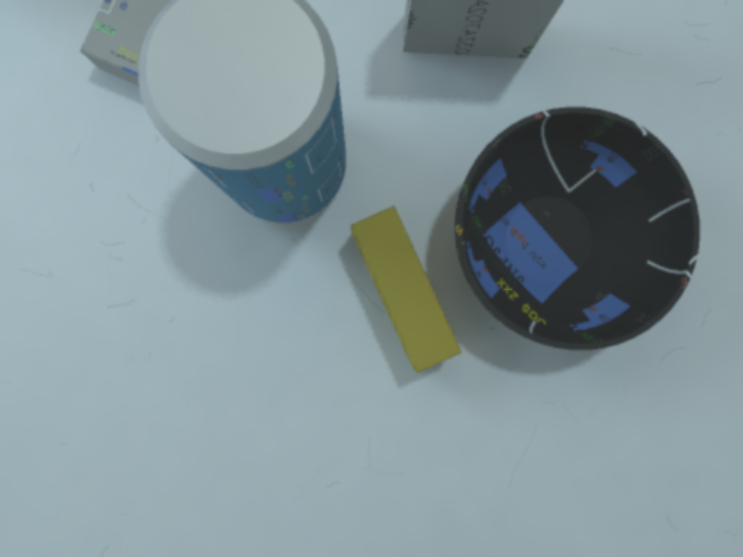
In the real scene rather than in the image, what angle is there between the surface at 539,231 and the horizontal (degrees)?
0
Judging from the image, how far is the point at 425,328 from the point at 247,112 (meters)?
0.133
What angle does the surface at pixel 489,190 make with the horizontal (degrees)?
46
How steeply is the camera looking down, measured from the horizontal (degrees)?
86
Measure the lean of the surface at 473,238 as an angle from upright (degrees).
41
